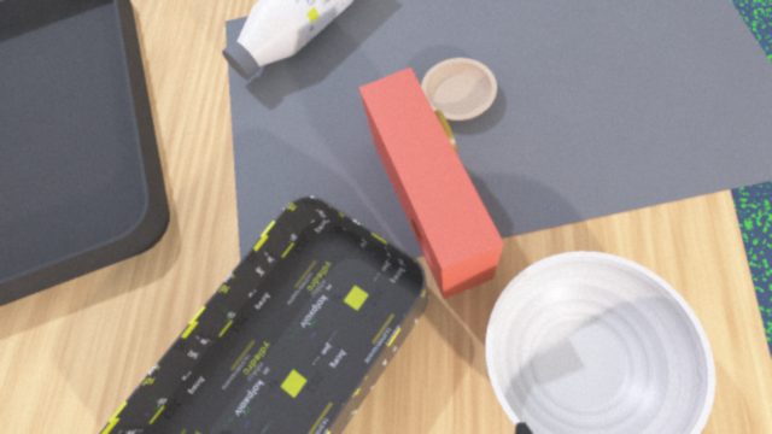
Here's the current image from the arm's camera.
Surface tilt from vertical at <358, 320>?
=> ~90 degrees
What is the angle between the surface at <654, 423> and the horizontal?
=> ~45 degrees
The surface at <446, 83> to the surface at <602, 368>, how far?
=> ~240 millimeters
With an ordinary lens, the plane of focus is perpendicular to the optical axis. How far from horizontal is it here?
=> ~24 degrees
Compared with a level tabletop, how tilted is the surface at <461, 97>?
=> ~0 degrees
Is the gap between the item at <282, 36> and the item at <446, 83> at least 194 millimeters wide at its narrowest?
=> No
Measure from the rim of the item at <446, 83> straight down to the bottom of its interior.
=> ~8 millimeters
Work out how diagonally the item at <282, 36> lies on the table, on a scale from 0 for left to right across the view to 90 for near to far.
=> ~48 degrees
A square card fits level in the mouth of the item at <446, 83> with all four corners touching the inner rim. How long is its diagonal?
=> ~51 millimeters
